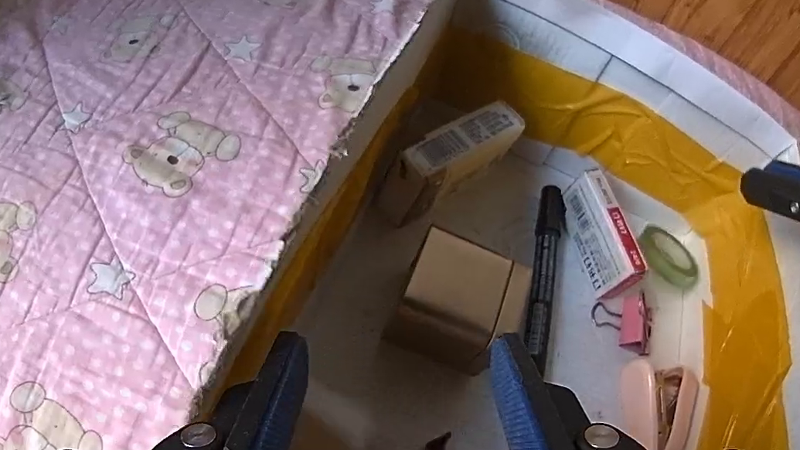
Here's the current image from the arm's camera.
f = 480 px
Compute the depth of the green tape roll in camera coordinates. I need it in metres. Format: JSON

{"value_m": 0.289}

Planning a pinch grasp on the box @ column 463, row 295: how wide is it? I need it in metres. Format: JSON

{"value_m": 0.053}

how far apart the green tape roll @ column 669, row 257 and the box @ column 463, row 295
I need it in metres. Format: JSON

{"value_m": 0.184}

